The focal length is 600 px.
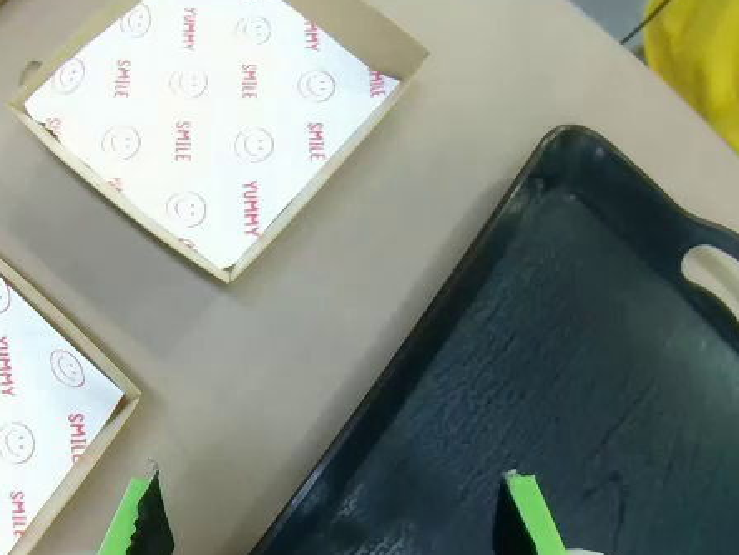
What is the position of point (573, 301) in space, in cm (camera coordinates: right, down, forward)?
(10.0, 1.1, 28.3)

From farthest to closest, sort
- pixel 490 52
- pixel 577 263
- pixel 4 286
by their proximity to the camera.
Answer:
1. pixel 490 52
2. pixel 577 263
3. pixel 4 286

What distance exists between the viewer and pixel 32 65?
0.847ft

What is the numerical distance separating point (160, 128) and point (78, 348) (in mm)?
107

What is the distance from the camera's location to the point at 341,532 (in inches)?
9.17

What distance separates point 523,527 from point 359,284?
6.57 inches

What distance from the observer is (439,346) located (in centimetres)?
25.9

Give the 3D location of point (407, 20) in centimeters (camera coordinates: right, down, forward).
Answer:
(2.2, -13.9, 30.8)

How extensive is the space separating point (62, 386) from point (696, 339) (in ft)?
1.034

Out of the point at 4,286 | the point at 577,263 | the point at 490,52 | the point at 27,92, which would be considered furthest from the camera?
the point at 490,52

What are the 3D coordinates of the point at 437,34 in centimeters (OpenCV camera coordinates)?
(3.8, -13.2, 31.0)

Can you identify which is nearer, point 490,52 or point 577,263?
point 577,263

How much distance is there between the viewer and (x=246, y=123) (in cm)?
27.3

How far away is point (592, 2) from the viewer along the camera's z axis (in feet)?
3.442

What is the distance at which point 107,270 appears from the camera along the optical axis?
24.4cm

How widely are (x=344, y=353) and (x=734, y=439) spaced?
0.227m

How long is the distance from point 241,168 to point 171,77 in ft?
0.200

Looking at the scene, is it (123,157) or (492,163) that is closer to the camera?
(123,157)

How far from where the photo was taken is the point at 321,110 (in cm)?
28.2

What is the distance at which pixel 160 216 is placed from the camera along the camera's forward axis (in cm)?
25.4

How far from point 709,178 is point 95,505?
37.9cm

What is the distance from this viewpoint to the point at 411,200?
28.1 centimetres

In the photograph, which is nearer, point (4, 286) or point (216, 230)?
point (4, 286)
